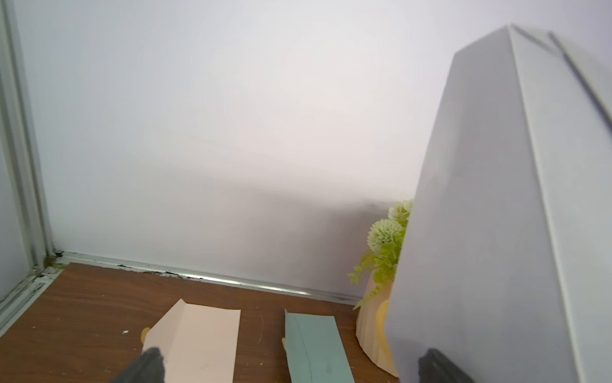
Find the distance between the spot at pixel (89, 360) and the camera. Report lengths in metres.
Looks like 0.353 m.
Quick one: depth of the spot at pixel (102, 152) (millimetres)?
It's about 439 mm away.
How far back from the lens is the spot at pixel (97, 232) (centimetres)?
Its depth is about 49.4 cm.
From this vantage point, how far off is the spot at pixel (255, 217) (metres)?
Approximately 0.535 m.
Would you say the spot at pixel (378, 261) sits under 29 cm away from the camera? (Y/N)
N.
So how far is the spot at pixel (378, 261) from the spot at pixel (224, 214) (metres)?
It's about 0.306 m.
